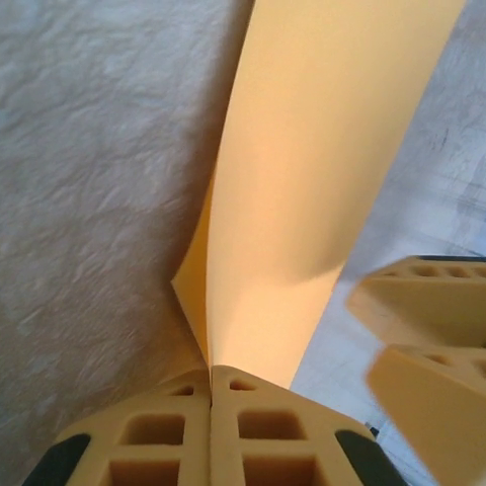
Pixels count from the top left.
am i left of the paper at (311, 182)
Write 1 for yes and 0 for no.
1
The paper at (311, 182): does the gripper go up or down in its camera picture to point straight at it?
Needs to go up.
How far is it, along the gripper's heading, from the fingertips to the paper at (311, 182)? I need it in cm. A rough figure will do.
Approximately 4 cm.
